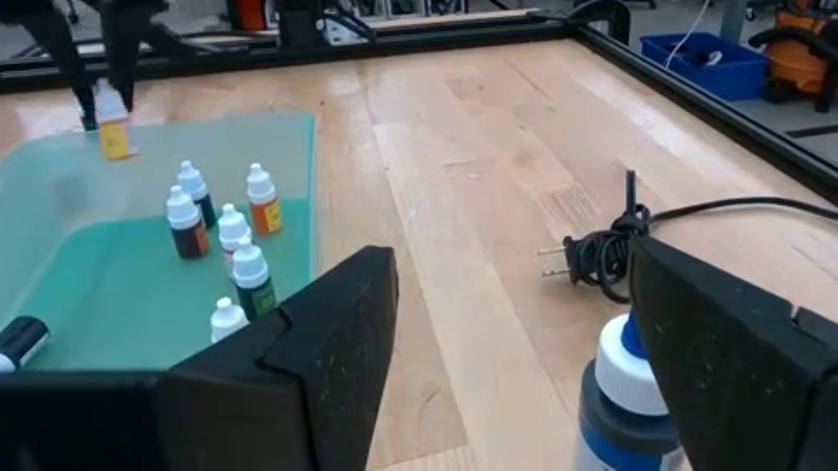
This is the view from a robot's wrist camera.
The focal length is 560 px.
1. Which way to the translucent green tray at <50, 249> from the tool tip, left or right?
left
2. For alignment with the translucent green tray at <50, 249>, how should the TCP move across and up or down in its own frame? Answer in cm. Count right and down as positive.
-29, 13
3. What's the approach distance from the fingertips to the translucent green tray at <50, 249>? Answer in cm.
23
